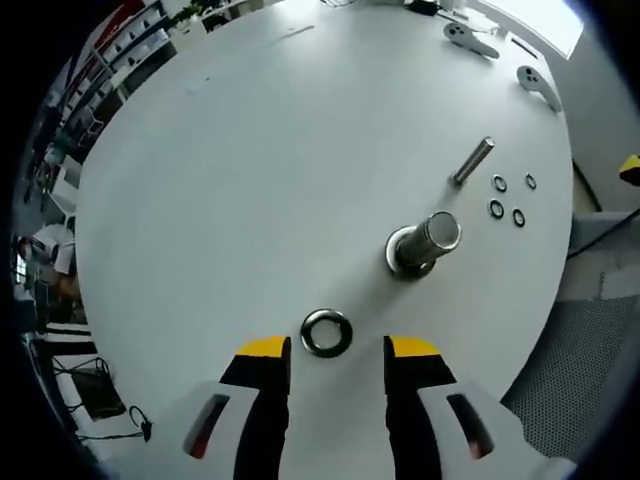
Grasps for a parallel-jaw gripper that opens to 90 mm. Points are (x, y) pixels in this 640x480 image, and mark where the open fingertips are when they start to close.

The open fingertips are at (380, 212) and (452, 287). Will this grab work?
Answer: Yes

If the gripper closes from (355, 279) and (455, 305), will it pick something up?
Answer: No

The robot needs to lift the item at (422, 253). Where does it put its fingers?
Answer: [[372, 228], [466, 258]]

